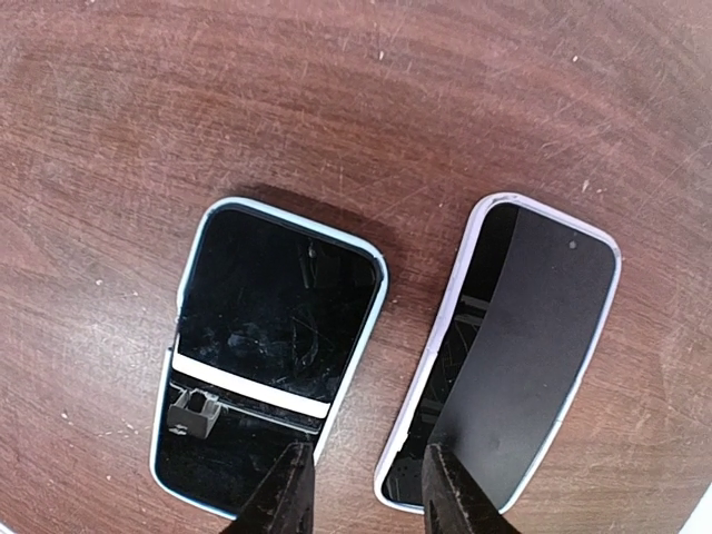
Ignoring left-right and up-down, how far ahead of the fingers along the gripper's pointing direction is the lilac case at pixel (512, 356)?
2.2 inches

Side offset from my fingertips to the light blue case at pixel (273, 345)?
left: 1.4 inches

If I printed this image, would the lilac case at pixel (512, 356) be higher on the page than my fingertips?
yep

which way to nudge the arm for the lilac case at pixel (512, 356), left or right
right

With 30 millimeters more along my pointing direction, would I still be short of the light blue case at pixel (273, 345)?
yep

